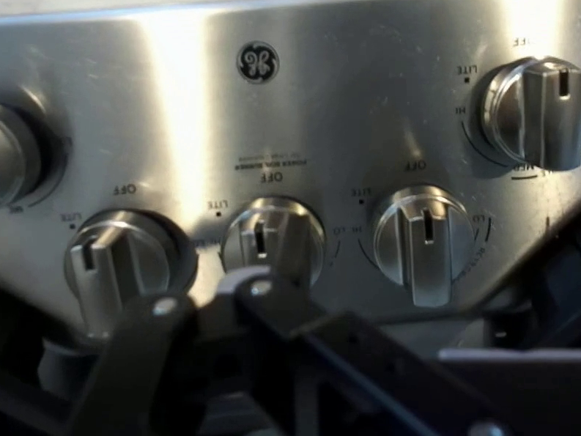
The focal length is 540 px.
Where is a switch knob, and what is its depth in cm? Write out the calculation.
Position in the image: (541, 103)
Opposite edges: (522, 161), (556, 59)
Apparent size = √((556 - 522)² + (161 - 59)²) = 108 px
True size ≈ 3.9 cm
Distance from the camera = focal length × true size / apparent size = 540 × 3.9 / 108 = 19.5 cm
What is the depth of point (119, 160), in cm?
22.1
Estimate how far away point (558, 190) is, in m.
0.238
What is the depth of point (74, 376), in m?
0.281
